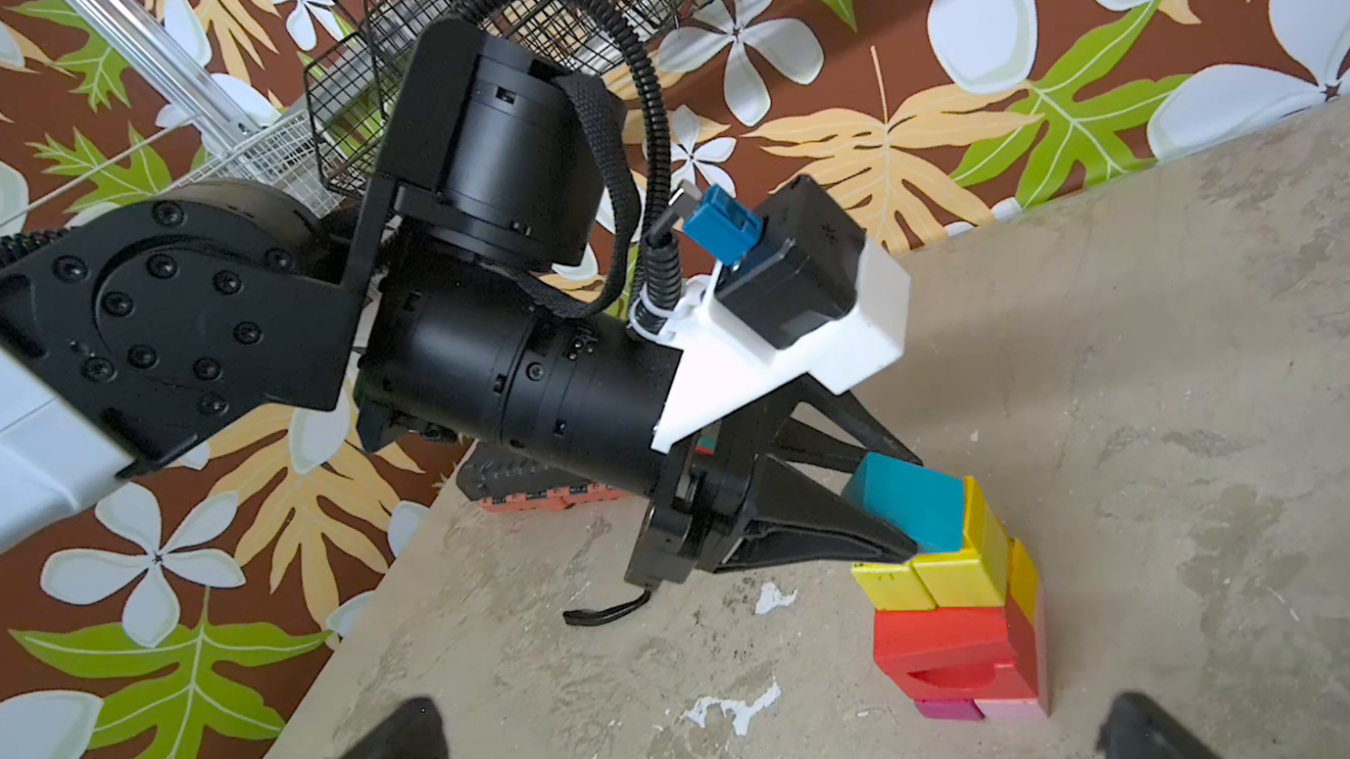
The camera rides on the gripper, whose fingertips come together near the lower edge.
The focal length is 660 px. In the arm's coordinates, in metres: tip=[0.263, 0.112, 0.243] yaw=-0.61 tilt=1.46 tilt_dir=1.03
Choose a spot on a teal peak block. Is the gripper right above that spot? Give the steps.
Teal peak block: pixel (905, 494)
Where the gripper would land: below the picture
Offset right in the picture ≈ -0.001 m
Offset up in the picture ≈ 0.137 m
Picture right, in the arm's axes = (cos(yaw), sin(yaw)) = (cos(-0.61), sin(-0.61)) = (0.820, -0.573)
Picture up, in the arm's axes = (-sin(yaw), cos(yaw)) = (0.573, 0.820)
Move = offset right × picture right + offset up × picture up = -0.001 × (0.820, -0.573) + 0.137 × (0.573, 0.820) = (0.078, 0.113) m
New position = tip + move = (0.263, 0.112) + (0.078, 0.113) = (0.341, 0.225) m
Distance to move = √(0.078² + 0.113²) = 0.137 m
Lined up (within 0.02 m)? 0.137 ≥ 0.02, so no
